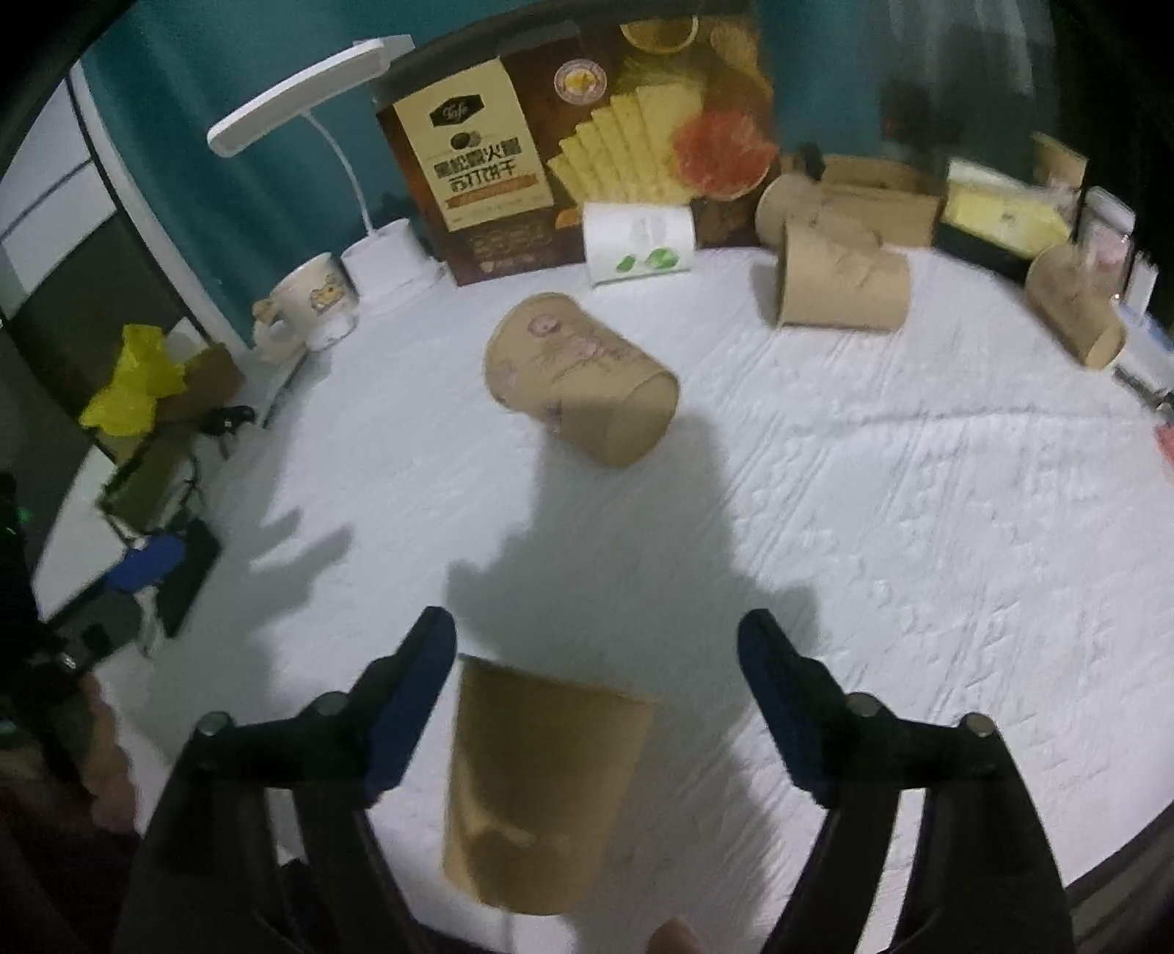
If the picture were gradually cropped from its left side, which of the plain brown paper cup at pixel x=556, y=365 or the cream mug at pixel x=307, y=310 would survive longer?

The plain brown paper cup

To move the view from the printed brown cup at pixel x=833, y=282 over to the cream mug, should the camera pan left or right?

Left

To separate the plain brown paper cup at pixel x=556, y=365 from the printed brown cup at pixel x=833, y=282 by inserting the gripper between them, on which side of the plain brown paper cup at pixel x=556, y=365 does it enter in the image, right or left?

Right

